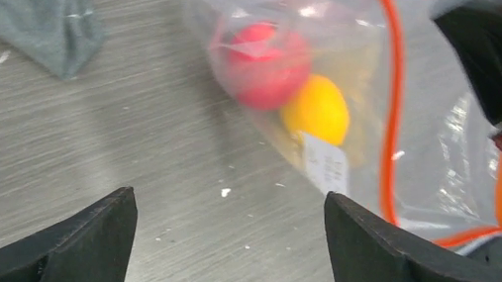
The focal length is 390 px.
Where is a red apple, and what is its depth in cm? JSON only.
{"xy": [266, 71], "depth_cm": 34.2}
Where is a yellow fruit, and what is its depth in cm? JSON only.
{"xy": [317, 112], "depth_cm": 35.4}
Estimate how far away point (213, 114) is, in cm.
40.8
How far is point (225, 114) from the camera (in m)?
0.412
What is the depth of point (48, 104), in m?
0.349
